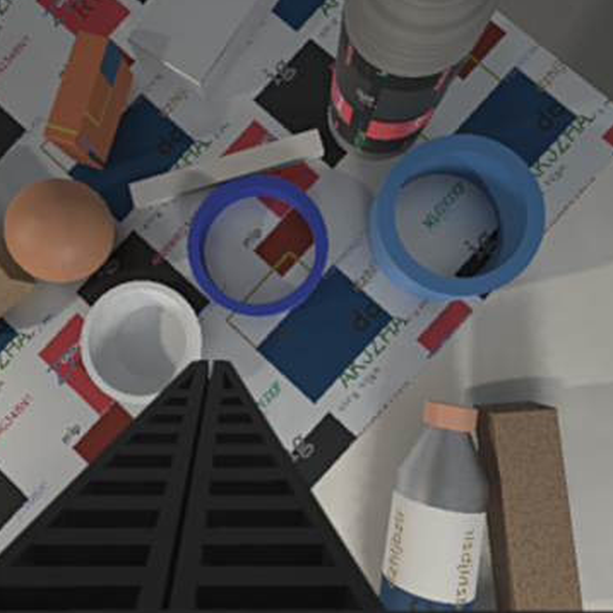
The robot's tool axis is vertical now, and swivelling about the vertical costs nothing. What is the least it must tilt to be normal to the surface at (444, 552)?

Roughly 1°

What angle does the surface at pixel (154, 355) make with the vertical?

Roughly 90°

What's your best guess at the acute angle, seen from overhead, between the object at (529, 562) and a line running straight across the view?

Roughly 85°

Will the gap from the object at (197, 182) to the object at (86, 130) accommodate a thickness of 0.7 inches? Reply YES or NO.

YES

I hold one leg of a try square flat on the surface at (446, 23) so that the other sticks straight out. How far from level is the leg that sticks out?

Roughly 26°

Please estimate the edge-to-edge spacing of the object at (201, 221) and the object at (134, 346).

Roughly 0.5 inches

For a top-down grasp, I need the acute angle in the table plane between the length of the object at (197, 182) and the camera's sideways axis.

Roughly 16°

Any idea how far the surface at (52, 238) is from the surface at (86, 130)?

Roughly 3.0 inches

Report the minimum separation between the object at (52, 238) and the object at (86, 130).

Roughly 0.7 inches

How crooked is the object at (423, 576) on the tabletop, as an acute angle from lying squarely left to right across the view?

Roughly 81°

